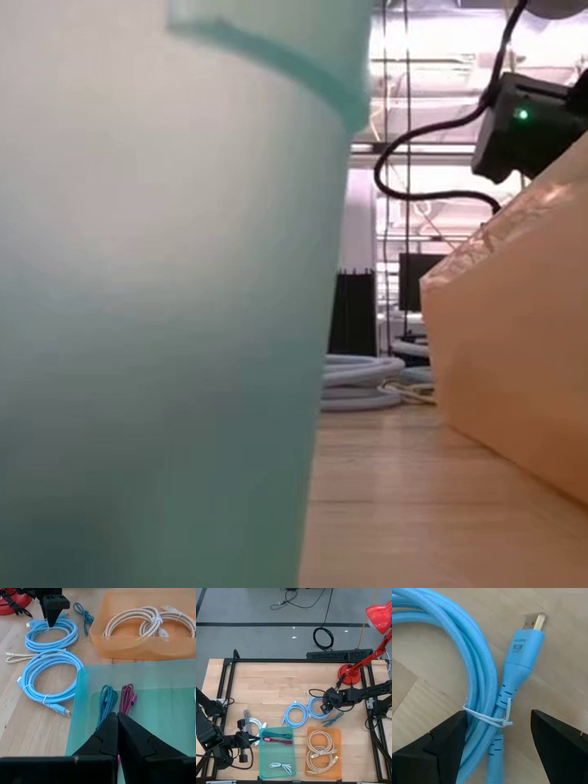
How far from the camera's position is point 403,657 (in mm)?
112

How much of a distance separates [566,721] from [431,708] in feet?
0.293

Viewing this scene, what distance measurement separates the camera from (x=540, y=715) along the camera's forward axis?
9.5 cm

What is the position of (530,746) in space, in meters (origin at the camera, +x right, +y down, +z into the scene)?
(0.026, 0.040, 0.116)

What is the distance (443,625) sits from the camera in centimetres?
9.2

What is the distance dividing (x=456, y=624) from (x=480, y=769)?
92mm

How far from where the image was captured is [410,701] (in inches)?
4.47

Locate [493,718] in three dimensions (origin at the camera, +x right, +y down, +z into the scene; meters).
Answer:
(0.002, 0.018, 0.095)

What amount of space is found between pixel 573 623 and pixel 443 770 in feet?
0.377

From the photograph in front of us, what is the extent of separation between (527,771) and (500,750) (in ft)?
0.099

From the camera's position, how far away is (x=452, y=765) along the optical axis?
0.076 meters

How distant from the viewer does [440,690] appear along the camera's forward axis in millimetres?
114

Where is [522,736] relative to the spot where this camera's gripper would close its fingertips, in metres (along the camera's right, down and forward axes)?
(0.017, 0.014, 0.007)

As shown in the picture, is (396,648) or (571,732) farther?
(396,648)

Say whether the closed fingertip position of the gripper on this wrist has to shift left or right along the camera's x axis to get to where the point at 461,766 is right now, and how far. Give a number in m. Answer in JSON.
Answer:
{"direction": "left", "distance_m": 0.021}

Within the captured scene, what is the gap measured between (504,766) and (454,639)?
86 mm

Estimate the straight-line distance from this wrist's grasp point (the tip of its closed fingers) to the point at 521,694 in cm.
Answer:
2.2

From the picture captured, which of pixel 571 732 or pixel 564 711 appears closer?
pixel 571 732

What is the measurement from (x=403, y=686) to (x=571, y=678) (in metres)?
0.111

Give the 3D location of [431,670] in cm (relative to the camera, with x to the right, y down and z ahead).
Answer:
(-3.9, -1.0, 11.4)

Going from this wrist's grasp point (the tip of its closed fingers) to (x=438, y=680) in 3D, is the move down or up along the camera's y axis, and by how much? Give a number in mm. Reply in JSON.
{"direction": "up", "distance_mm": 22}

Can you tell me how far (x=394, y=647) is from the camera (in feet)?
0.362

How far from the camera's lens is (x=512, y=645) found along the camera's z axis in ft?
0.330

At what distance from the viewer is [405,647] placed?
11.1cm

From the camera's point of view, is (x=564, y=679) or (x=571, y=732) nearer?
(x=571, y=732)
